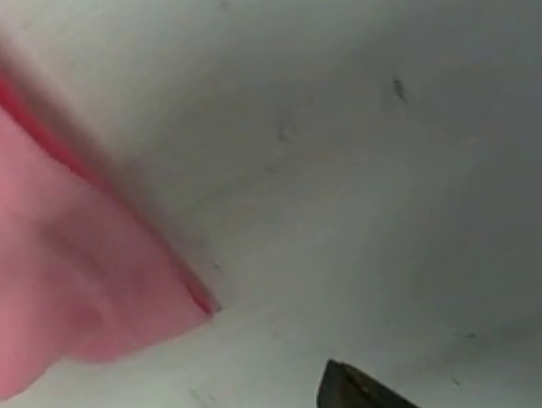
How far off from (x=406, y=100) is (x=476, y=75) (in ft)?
0.040

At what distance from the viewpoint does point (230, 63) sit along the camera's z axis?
152mm

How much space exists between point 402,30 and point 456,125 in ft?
0.068

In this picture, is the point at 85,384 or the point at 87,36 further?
the point at 85,384

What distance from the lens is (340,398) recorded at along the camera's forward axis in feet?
0.466

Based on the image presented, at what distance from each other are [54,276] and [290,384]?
62mm

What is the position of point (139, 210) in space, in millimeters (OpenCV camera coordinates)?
(-28, 1, 172)

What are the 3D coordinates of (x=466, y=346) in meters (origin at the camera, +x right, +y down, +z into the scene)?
(0.042, 0.031, 0.182)

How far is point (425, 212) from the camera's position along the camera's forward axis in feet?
0.541

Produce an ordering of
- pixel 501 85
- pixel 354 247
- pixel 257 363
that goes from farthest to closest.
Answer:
pixel 257 363
pixel 354 247
pixel 501 85

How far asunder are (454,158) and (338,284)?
3.7 cm

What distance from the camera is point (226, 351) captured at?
0.630 ft

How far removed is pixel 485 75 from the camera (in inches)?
5.86

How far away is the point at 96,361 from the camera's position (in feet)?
0.646

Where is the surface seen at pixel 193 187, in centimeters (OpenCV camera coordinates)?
(-1.6, -0.3, 16.8)

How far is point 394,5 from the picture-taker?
0.144 meters

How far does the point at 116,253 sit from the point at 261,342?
40 mm

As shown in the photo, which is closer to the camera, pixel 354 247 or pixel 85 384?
pixel 354 247

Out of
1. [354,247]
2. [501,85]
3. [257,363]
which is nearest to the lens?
[501,85]

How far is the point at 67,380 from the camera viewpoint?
0.671ft

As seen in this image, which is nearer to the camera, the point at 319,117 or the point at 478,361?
the point at 319,117

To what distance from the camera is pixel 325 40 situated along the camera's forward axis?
14.8 cm
